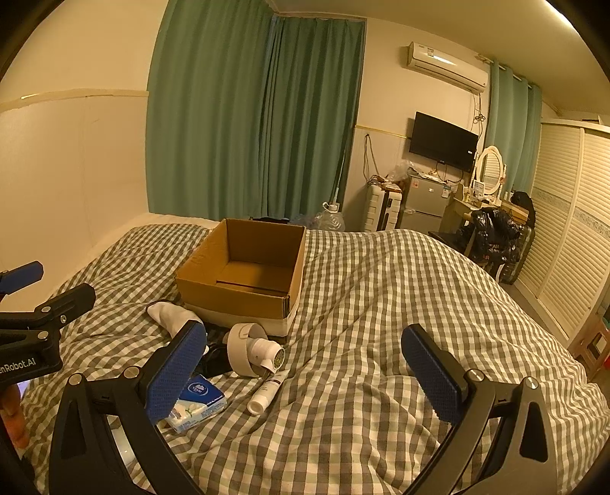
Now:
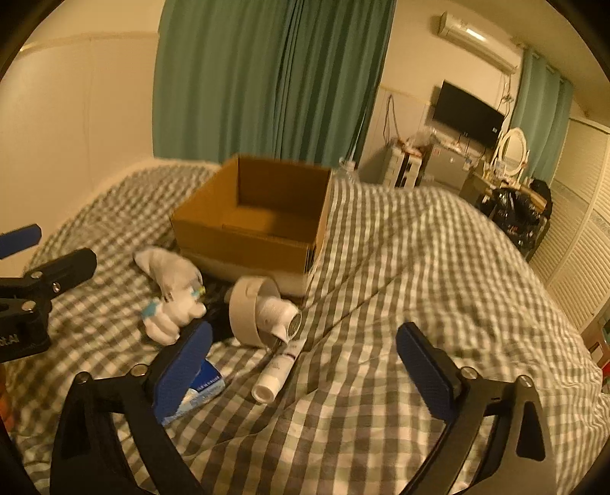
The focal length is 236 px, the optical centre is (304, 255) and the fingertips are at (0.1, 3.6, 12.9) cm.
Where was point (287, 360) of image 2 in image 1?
[273, 385]
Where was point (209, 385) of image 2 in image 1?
[215, 402]
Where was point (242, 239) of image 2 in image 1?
[232, 294]
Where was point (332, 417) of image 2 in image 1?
[305, 421]
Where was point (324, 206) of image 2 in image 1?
[297, 261]
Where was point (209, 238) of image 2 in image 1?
[207, 294]
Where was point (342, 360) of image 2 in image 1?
[313, 382]
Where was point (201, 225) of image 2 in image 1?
[199, 283]
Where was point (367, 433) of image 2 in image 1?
[329, 430]
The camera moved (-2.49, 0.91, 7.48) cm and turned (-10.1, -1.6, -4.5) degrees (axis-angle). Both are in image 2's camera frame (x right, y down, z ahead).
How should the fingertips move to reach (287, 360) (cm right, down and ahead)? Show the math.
In image 1: (273, 385)
Lens distortion: too large to triangulate
Depth ≈ 21.2 cm
Right of the camera ≈ -1.7 cm
Down from the camera ≈ 10.2 cm
From the fingertips = (right, down, depth) - fingertips = (-1.7, 10.2, 21.2) - (0.1, 3.6, 12.9) = (-1.8, 6.6, 8.3) cm
Between the fingers? no
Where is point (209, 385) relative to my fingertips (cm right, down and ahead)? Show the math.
In image 1: (215, 402)
Lens distortion: too large to triangulate
Depth ≈ 15.5 cm
Right of the camera ≈ -7.5 cm
Down from the camera ≈ 10.3 cm
From the fingertips = (right, down, depth) - fingertips = (-7.5, 10.3, 15.5) - (0.1, 3.6, 12.9) = (-7.6, 6.7, 2.6) cm
Between the fingers? no
